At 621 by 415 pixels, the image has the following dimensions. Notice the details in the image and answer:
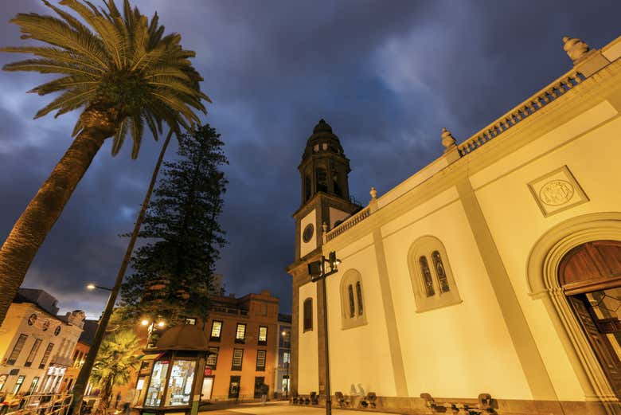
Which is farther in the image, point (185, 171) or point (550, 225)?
point (185, 171)

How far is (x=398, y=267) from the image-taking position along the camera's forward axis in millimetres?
13203

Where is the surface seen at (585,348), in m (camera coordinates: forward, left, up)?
(7.12, -7.43, -3.81)

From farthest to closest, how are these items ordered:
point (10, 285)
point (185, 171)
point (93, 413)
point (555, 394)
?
point (185, 171) > point (93, 413) > point (555, 394) > point (10, 285)

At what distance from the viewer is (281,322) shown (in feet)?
137

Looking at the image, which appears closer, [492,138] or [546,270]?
[546,270]

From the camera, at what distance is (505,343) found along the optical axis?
857cm

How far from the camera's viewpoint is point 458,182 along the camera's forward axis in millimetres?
11562

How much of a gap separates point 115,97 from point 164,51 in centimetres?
240

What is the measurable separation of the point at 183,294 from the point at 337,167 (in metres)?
15.4

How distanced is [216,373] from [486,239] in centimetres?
3343

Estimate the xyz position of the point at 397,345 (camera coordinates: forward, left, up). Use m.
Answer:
(11.99, -3.97, -6.27)

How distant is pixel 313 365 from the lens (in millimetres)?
16734

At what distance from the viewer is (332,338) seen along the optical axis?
15961mm

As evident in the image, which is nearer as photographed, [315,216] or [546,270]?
[546,270]

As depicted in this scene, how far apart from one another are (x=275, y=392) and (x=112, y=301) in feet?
116

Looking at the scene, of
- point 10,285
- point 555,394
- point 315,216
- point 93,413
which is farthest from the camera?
point 315,216

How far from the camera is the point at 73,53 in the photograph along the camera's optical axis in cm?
914

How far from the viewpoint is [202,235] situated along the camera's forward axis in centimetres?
1631

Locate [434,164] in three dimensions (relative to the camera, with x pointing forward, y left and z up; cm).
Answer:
(1323, -622, 216)

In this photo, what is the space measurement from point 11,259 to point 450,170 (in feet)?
48.4

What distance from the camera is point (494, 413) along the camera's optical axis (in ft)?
27.3

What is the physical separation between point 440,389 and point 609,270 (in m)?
6.65
